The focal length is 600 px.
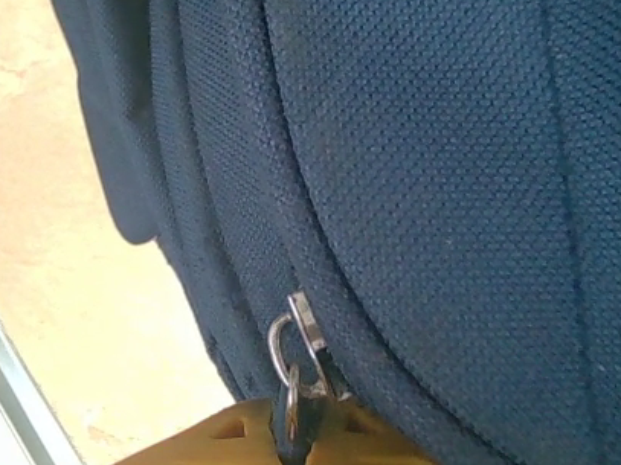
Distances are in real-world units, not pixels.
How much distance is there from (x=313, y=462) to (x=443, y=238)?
31 mm

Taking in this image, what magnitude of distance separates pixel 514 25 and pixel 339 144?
0.072ft

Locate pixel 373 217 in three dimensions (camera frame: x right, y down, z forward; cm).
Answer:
(0.7, -0.2, 6.3)

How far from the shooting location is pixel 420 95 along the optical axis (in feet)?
0.208

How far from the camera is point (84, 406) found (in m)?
0.208

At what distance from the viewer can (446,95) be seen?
2.48 inches

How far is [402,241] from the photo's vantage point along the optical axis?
6.3cm

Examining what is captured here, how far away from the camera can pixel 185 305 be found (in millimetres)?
197

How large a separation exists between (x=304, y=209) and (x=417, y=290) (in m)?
0.015

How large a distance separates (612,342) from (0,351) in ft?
0.721

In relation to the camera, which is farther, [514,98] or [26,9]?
[26,9]

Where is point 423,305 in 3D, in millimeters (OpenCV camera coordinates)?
(12, 7, 62)

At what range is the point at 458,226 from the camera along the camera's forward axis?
0.062 meters

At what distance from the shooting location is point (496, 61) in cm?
6.2

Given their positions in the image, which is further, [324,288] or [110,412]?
[110,412]

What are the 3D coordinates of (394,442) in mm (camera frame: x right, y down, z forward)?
(11, 27, 78)

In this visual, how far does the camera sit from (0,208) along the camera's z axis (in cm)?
22.4

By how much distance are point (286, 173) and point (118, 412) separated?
0.165m

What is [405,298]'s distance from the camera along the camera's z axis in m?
0.062

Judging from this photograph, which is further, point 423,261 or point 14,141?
point 14,141

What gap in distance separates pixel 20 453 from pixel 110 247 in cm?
8.3
